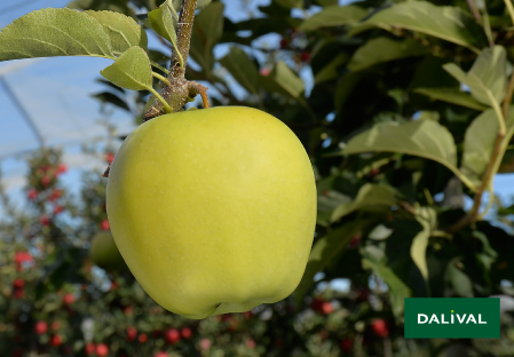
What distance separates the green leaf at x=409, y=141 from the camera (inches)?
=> Roughly 16.7 inches.
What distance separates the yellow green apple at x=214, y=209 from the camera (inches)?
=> Roughly 11.1 inches.
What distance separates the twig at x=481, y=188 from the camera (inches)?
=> Roughly 17.1 inches.
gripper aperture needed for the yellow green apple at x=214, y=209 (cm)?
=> The yellow green apple at x=214, y=209: about 8.3 centimetres.
